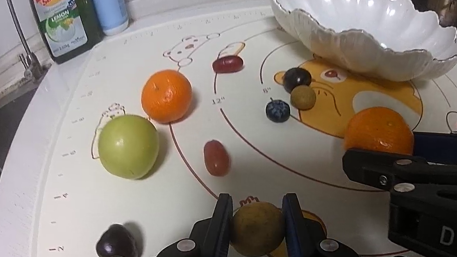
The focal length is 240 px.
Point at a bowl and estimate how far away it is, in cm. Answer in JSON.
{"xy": [397, 39], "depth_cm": 33.0}
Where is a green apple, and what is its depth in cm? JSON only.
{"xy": [128, 144], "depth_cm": 14.6}
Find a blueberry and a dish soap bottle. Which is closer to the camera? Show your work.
Blueberry: pixel (278, 111), depth ≈ 20.3 cm
Dish soap bottle: pixel (69, 24), depth ≈ 28.8 cm
Compare the depths: 20.3 < 28.8
Answer: blueberry
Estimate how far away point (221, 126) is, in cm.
20.9
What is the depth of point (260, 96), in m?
0.236
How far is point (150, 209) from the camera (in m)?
0.156
